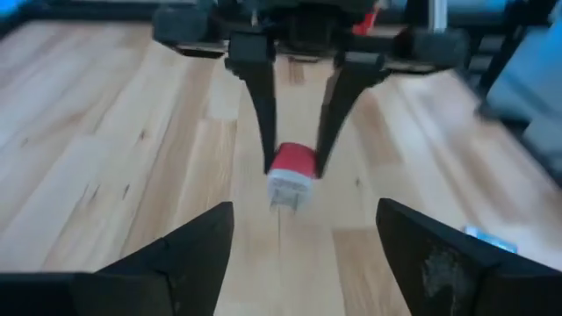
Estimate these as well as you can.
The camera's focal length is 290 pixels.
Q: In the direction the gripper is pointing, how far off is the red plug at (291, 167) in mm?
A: 70
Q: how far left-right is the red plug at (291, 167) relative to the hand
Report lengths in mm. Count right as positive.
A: -5
